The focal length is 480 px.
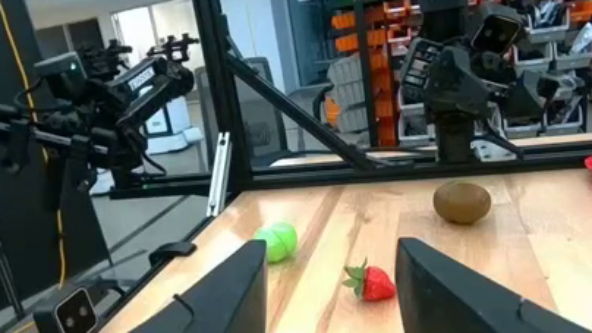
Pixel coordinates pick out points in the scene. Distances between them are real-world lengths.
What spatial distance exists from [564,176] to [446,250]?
0.270 m

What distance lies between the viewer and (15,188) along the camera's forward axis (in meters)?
2.337

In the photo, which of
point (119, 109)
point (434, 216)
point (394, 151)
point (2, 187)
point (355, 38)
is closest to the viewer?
point (434, 216)

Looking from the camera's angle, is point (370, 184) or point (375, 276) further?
point (370, 184)

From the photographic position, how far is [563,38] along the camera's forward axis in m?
2.133

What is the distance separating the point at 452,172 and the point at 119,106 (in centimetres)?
55.9

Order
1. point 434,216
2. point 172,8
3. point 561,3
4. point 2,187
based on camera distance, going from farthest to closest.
point 172,8 > point 2,187 > point 561,3 > point 434,216

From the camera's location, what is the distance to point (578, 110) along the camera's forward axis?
2210 millimetres

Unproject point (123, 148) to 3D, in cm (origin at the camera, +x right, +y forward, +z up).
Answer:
(-30.8, 84.1, 3.1)

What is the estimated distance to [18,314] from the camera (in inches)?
91.52

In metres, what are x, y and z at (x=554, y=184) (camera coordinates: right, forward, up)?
(0.351, 0.649, -0.024)

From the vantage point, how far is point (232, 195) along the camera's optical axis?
82.4cm

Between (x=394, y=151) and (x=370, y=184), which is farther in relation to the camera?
(x=394, y=151)

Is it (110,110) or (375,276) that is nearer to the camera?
(375,276)

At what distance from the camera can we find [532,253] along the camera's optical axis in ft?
1.589

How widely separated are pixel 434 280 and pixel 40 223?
2762 millimetres

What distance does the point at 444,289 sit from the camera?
0.078 meters

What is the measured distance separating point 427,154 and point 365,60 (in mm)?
2131

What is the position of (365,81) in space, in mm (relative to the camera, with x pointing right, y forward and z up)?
(419, 2905, 514)

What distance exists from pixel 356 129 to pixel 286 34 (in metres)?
2.096

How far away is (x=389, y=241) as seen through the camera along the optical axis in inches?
22.10

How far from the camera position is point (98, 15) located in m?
4.640

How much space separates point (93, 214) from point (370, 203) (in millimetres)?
2535
